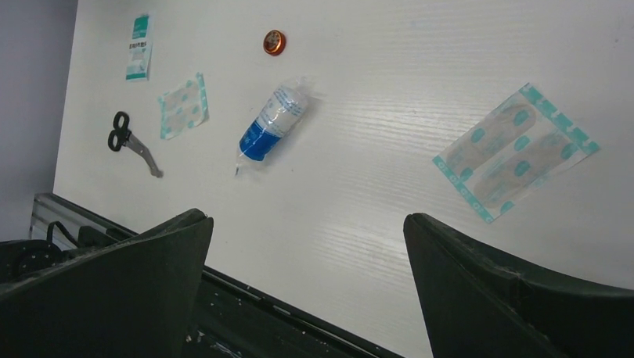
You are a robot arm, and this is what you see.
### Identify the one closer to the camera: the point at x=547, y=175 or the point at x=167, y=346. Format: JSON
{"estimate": "point at x=167, y=346"}

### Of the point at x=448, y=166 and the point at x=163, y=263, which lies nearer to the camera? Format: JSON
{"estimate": "point at x=163, y=263"}

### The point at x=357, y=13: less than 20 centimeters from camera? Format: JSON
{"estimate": false}

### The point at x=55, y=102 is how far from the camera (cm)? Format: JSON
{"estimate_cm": 64}

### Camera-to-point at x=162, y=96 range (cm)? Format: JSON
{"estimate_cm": 46}

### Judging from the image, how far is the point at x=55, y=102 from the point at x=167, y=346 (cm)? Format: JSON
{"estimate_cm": 73}

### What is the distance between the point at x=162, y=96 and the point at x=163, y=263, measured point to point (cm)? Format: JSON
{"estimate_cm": 42}

